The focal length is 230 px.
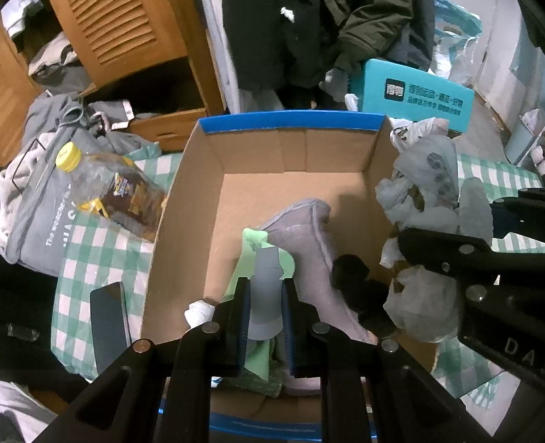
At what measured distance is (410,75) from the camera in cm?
35.4

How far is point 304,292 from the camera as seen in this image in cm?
20.2

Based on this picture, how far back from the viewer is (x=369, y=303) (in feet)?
0.641

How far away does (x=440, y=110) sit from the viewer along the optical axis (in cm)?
39.8

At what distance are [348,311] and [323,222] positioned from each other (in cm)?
9.6

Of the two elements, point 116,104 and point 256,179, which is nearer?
point 256,179

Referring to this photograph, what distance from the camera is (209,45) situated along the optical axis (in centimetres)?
48.5

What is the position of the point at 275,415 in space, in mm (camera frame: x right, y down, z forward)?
(5, 163, 139)

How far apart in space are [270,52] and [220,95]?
1.040 feet

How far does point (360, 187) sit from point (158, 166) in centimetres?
33.1

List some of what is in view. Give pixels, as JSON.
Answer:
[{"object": "yellow cap", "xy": [68, 157]}]

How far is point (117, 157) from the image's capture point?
0.207 metres

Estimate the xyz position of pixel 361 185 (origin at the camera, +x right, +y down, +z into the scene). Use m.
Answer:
(0.127, -0.051, 0.303)

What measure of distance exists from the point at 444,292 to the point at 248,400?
0.194 meters

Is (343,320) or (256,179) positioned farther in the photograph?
(256,179)

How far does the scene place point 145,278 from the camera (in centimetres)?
28.6

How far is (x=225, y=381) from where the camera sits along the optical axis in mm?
199

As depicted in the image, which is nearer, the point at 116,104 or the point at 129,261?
the point at 129,261
